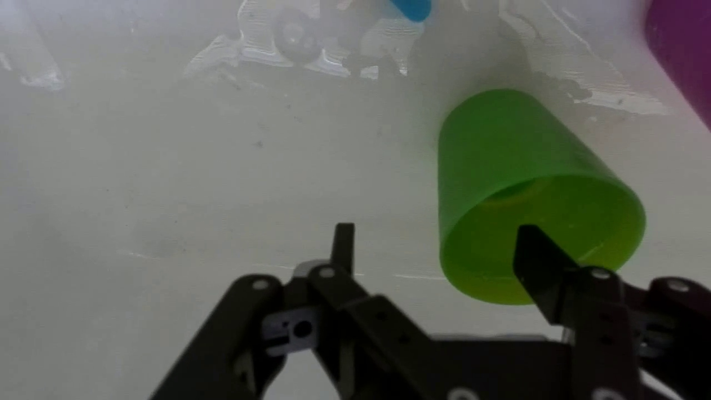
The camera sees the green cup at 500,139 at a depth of 159 mm.
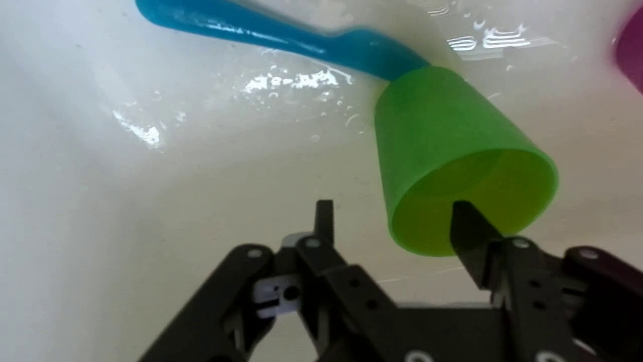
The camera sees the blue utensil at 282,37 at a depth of 186 mm.
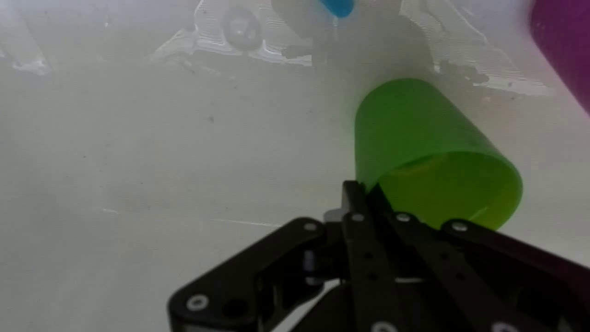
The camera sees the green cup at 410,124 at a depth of 163 mm.
